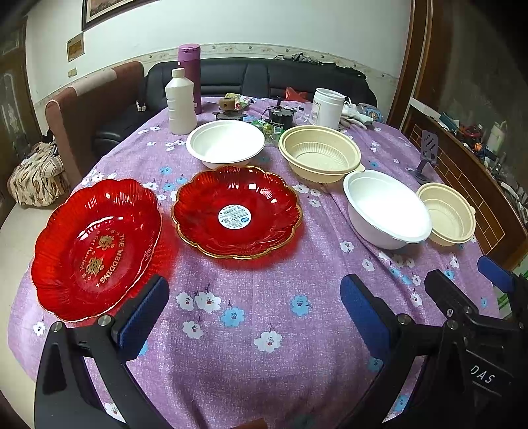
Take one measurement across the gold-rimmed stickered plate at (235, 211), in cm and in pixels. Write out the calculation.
Actual size ≈ 16.3 cm
Edge pixels: (171, 210), (302, 214)
Size in pixels = √((302 − 171)² + (214 − 210)²) = 131 px
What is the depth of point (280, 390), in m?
0.134
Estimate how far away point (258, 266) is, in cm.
22.6
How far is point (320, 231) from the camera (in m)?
0.258
